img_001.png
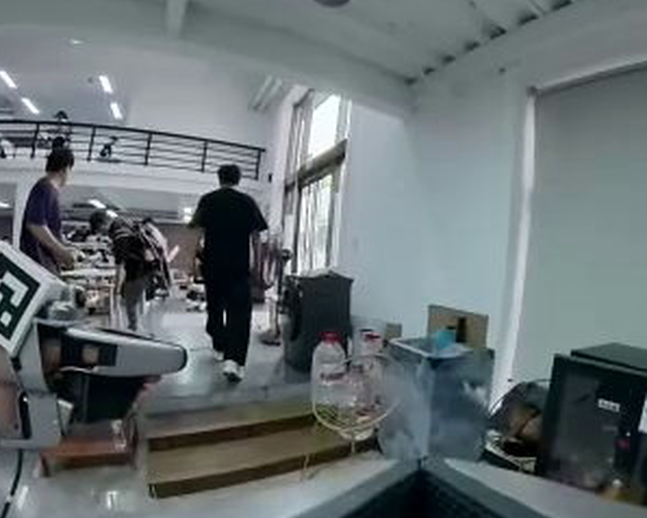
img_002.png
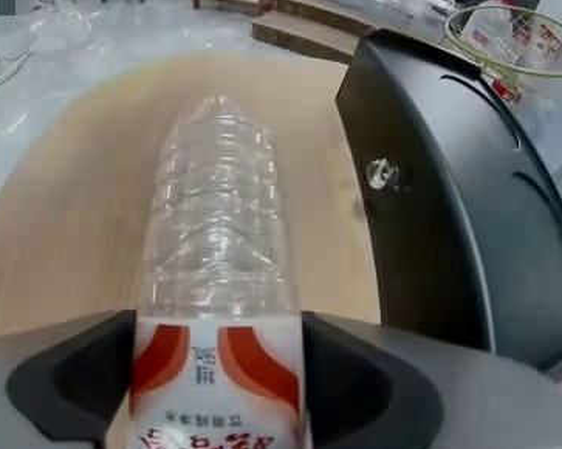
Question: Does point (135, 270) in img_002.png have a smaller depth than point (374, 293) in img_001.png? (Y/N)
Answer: Y

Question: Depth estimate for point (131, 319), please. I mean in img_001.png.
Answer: 12.0 feet

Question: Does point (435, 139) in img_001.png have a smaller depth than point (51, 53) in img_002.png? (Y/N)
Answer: N

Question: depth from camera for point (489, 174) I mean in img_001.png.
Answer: 6.6 feet

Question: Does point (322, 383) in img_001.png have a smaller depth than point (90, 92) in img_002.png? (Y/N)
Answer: N

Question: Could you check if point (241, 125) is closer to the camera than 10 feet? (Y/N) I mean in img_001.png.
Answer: N

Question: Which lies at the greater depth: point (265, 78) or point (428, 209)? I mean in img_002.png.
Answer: point (265, 78)

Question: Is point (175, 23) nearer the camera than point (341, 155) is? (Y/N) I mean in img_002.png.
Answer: N

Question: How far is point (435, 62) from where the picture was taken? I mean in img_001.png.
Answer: 7.8 feet

